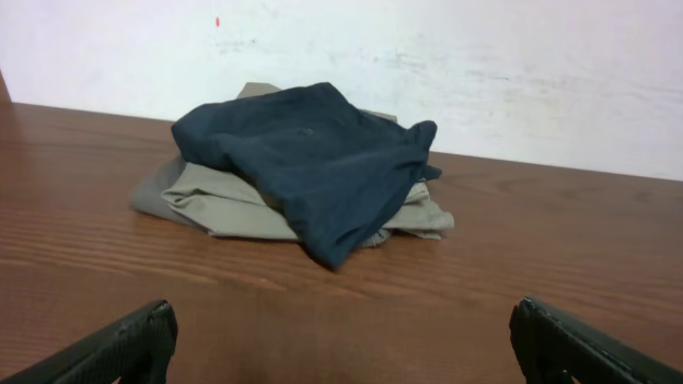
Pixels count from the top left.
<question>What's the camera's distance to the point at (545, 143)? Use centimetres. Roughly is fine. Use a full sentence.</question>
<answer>The depth of the point at (545, 143) is 61 cm.</answer>
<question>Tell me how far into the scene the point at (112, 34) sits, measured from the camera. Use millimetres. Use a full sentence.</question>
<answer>From the viewpoint of this photo, the point at (112, 34) is 536 mm away.</answer>
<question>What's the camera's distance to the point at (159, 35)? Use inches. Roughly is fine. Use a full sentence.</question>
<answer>The distance from the camera to the point at (159, 35) is 21 in.</answer>
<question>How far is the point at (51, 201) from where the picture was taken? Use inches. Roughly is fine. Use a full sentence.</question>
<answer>The point at (51, 201) is at a depth of 15 in.</answer>
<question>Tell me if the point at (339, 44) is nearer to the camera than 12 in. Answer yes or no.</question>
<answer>No.</answer>
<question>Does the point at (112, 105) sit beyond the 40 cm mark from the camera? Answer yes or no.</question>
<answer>Yes.</answer>
